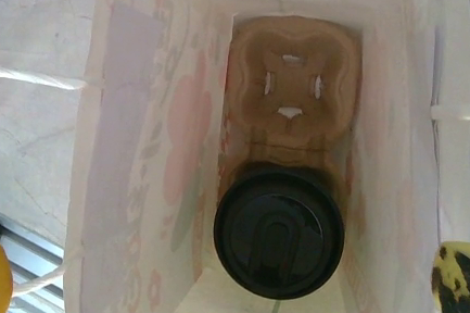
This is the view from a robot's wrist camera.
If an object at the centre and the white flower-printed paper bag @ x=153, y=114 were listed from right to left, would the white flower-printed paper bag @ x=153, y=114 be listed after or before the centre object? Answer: after
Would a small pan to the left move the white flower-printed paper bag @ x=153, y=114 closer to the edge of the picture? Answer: no
